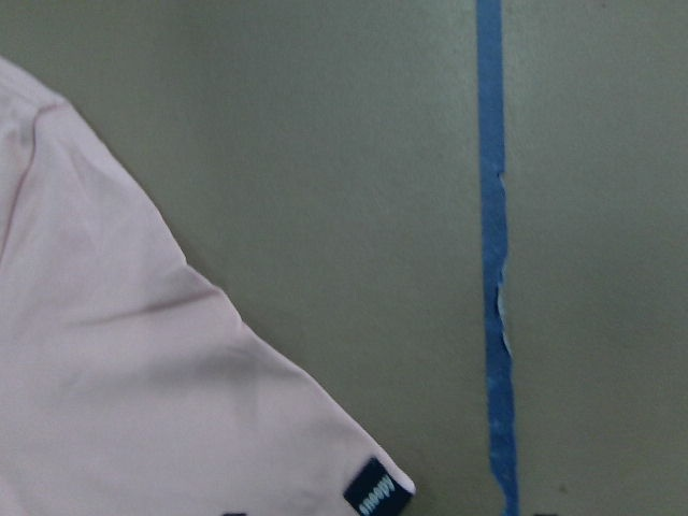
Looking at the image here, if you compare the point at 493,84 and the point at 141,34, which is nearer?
the point at 493,84

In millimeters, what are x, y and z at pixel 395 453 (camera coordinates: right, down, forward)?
(19, 77, 194)

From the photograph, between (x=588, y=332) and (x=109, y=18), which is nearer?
(x=588, y=332)

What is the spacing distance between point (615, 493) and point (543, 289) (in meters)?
0.079

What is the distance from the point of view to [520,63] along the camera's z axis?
8.08 inches

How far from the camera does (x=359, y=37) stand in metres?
0.214

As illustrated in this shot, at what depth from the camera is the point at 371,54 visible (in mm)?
213

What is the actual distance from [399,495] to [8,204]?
0.210 m

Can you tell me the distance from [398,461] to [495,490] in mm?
38

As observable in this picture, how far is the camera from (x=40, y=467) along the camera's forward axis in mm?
208

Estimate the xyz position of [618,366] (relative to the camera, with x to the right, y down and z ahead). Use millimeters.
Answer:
(104, 42, 188)

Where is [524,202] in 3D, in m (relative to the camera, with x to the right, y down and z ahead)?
(0.072, -0.022, 0.199)

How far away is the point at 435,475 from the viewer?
0.628ft

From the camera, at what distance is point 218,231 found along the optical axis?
0.695 feet

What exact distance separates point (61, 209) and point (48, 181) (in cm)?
1.5

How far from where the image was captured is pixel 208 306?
0.209 meters

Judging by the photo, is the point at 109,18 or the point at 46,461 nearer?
the point at 46,461

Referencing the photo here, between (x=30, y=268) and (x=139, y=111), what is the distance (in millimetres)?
84

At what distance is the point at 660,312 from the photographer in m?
0.189

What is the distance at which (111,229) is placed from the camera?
0.710 feet

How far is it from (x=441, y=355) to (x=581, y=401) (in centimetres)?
5.5
